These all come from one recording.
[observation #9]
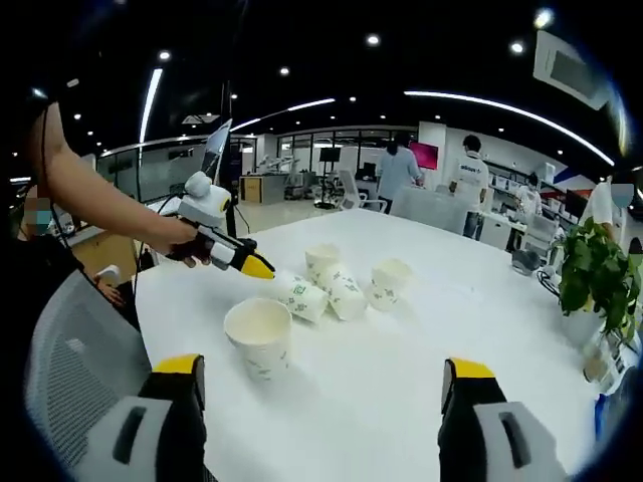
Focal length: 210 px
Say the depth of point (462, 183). 183.8 cm or so.
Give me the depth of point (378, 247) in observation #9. Depth: 69.1 cm.
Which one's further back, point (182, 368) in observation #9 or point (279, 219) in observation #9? I think point (279, 219) in observation #9.
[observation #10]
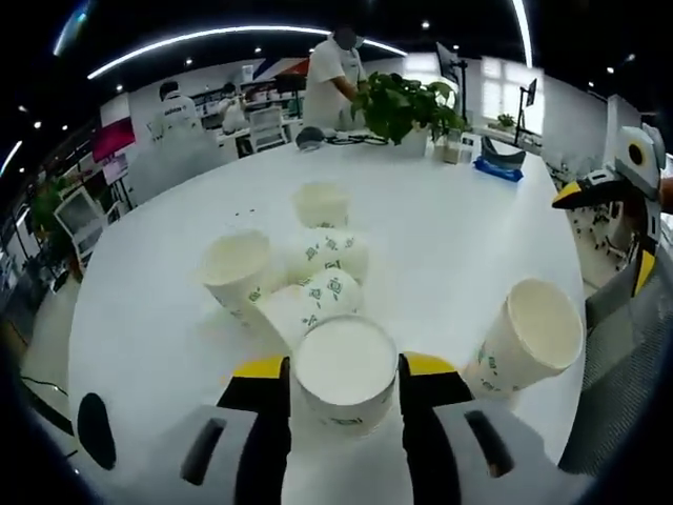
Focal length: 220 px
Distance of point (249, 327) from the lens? I'd estimate 20.2 cm.
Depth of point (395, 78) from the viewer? Maybe 58.7 cm.
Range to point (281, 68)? Maybe 421.9 cm.
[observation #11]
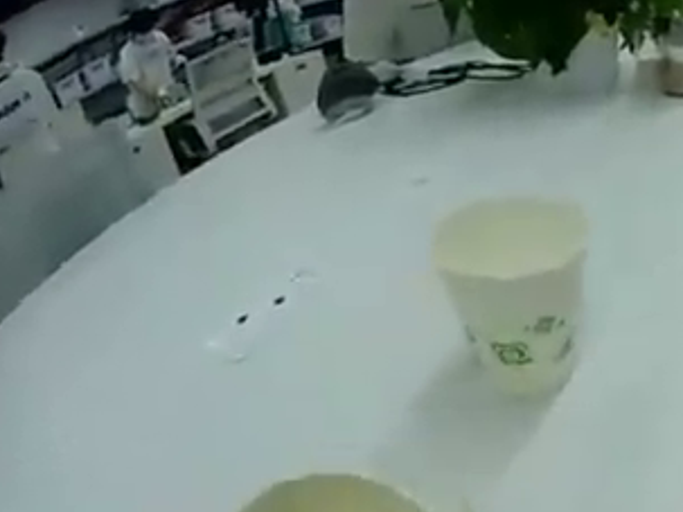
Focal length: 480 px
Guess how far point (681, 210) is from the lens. The depth is 31.0 cm.
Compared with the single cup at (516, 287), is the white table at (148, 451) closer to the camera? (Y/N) N
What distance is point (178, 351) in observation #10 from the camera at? The camera is 18.2 cm from point (178, 351) in observation #10.
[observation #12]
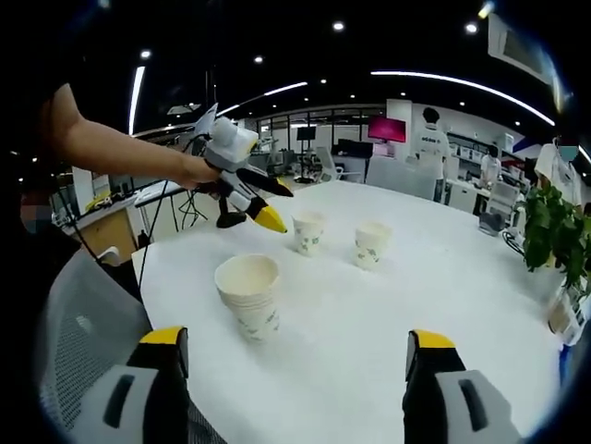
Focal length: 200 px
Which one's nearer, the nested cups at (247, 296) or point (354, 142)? The nested cups at (247, 296) sits closer.
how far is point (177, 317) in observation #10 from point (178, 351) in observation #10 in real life They're about 5.6 cm apart.
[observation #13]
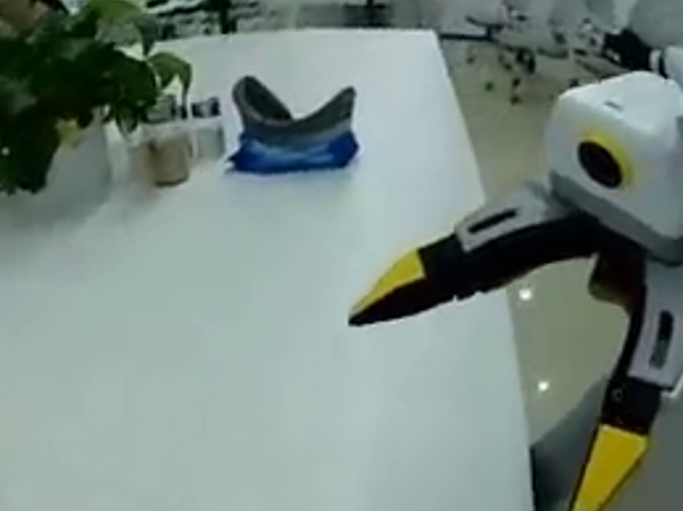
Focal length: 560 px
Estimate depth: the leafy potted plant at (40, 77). Somewhere near 60.4 cm.
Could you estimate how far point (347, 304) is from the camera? Around 52.7 cm.
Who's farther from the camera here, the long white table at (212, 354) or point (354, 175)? Point (354, 175) is more distant.
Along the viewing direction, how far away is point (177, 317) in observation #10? Maybe 22.0 cm.
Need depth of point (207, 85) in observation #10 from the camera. It's about 320.9 cm away.
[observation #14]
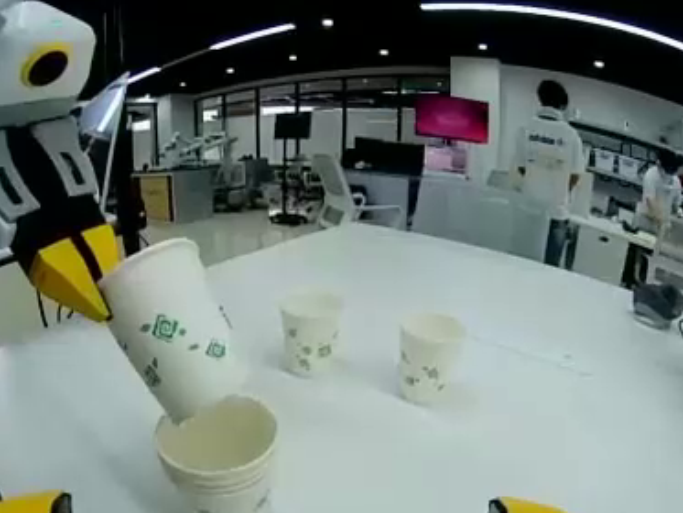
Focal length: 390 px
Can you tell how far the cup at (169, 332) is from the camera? Maybe 17.0 cm.
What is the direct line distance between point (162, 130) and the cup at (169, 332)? Close to 642.1 cm.
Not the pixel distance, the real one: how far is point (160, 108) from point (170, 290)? Around 649.0 cm.
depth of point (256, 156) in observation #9 I'd say 546.7 cm.
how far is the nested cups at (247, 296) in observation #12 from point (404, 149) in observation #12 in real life Somewhere around 518.0 cm.
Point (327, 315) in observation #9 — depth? That's 36.5 cm.
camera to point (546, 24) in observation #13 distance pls Looks like 408.1 cm.
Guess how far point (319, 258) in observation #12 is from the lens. I'd estimate 42.1 cm.
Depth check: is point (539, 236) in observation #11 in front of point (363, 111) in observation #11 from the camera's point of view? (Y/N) Y
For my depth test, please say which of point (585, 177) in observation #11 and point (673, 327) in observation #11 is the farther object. point (585, 177) in observation #11
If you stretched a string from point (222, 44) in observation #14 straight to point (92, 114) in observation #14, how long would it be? Best guess: 475.5 cm.
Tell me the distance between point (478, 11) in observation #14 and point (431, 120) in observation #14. ~206.4 cm
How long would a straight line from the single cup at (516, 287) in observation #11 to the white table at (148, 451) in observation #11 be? About 26.2 cm apart.
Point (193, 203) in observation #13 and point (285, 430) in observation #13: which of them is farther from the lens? Looks like point (193, 203) in observation #13.
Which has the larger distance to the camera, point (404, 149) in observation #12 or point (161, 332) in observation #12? It's point (404, 149) in observation #12.
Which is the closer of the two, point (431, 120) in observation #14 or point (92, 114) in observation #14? Point (92, 114) in observation #14 is in front.
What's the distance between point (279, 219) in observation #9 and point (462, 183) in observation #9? Best guess: 301.1 cm.
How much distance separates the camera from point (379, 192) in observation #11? 50.1 cm or so.
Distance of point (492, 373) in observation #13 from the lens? 44.6 cm from the camera.
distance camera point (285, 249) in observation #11 It's about 46.1 cm away.
